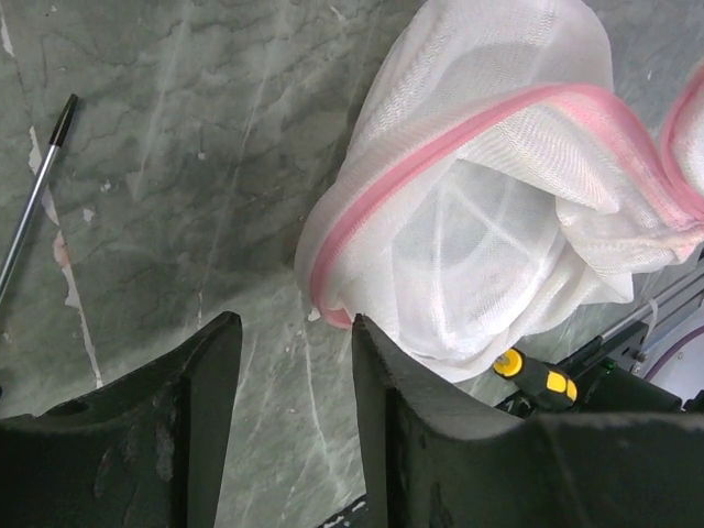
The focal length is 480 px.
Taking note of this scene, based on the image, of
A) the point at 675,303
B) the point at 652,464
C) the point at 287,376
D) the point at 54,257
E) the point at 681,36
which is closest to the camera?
the point at 652,464

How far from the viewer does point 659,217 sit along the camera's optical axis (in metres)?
0.191

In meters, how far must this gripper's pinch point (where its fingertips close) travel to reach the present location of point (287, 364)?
0.052

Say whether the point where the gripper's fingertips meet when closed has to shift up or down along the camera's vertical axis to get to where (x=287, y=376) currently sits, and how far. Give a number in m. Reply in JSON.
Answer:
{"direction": "down", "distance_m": 0.029}

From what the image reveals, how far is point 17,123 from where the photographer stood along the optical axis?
106mm

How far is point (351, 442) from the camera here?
244mm

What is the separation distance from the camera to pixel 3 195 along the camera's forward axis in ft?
0.358

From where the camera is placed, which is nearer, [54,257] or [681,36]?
[54,257]

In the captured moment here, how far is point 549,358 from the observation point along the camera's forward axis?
0.373 meters

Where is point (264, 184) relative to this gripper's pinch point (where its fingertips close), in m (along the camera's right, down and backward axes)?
(-0.011, -0.045, -0.008)

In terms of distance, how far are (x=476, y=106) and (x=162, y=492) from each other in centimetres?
12.8

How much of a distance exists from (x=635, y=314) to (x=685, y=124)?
37.1 cm

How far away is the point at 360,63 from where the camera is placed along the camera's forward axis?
16.4cm

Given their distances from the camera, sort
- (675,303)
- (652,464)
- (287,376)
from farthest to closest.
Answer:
(675,303)
(287,376)
(652,464)

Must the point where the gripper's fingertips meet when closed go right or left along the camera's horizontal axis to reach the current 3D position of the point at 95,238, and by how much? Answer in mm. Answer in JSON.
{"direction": "left", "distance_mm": 54}

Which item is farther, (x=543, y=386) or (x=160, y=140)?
(x=543, y=386)

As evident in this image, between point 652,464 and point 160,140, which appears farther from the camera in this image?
point 160,140

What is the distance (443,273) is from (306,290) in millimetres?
69

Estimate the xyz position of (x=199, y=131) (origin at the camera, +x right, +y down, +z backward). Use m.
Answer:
(-0.045, -0.039, -0.136)

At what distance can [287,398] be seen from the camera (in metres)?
0.202

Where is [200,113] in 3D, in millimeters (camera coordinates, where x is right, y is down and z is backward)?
(-44, -43, -134)

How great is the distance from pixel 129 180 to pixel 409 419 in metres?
0.102

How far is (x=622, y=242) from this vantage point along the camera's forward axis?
0.201 meters

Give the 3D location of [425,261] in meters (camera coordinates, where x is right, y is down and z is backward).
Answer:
(0.030, -0.001, -0.203)

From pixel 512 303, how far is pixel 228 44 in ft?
0.567

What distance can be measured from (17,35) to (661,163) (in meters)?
0.197

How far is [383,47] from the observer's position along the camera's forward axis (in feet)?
0.552
